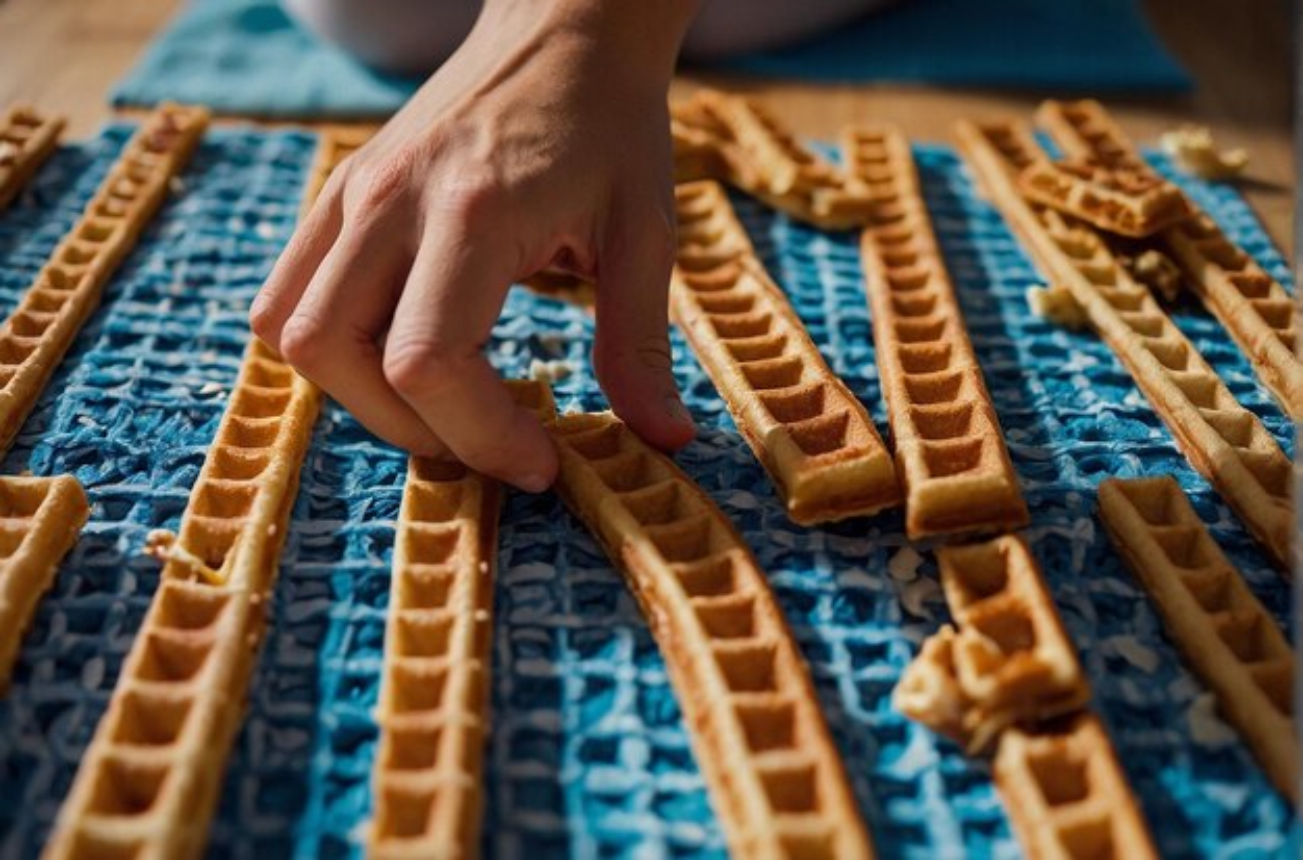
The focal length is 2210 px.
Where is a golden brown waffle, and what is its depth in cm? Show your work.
Position in the image: (1145, 342)
Edges: (971, 125), (1291, 534)
Size in the image = √((1291 − 971)² + (534 − 125)²) = 519 px
True size ≈ 18.0 cm
Depth = focal length × true size ÷ size in the image = 2210 × 18.0 ÷ 519 = 76.6 cm
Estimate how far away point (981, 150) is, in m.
0.928
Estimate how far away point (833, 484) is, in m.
0.685
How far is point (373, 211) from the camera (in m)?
0.668
